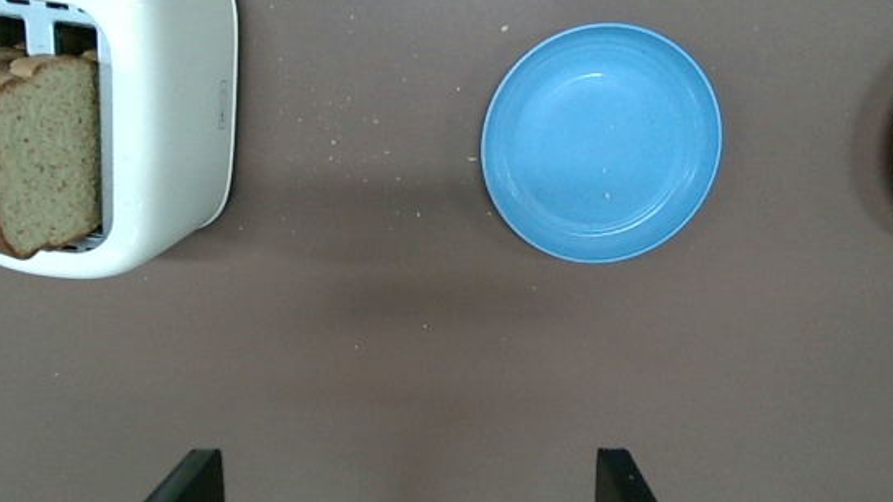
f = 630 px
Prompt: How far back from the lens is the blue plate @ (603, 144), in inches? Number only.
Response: 21.2

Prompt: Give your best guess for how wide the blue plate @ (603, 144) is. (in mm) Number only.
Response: 199

